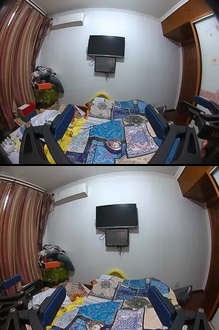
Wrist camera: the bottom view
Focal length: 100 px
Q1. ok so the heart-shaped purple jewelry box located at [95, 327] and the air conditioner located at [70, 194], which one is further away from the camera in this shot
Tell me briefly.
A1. The more distant is the air conditioner.

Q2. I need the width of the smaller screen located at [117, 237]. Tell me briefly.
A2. Roughly 1.3 feet.

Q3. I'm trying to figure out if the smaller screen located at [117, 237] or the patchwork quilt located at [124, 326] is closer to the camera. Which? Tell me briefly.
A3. It looks like the patchwork quilt is nearer.

